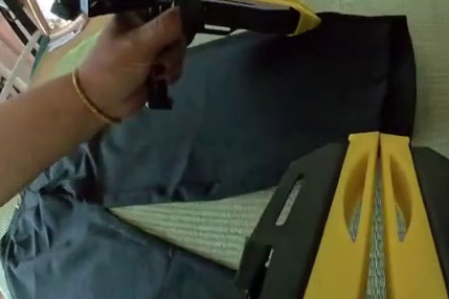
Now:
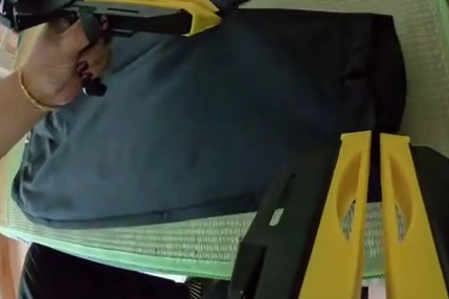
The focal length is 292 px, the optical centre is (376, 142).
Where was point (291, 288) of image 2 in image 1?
on the gripper
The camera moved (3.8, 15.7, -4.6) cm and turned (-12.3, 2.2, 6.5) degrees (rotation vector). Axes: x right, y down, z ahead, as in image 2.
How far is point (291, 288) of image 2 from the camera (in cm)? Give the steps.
Match in image 1: it moves with the camera, so can't triangulate
Estimated depth: about 6.3 cm
